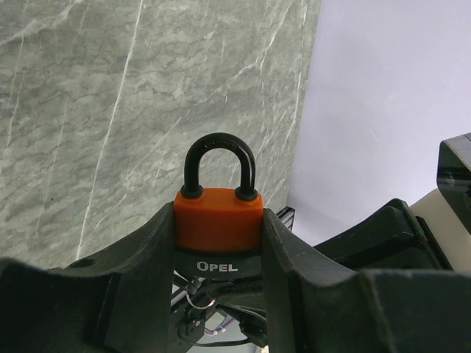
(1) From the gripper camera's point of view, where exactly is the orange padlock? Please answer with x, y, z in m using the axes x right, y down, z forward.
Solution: [-0.007, 0.019, 0.128]
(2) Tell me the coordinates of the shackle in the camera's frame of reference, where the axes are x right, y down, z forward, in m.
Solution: [-0.007, -0.016, 0.124]
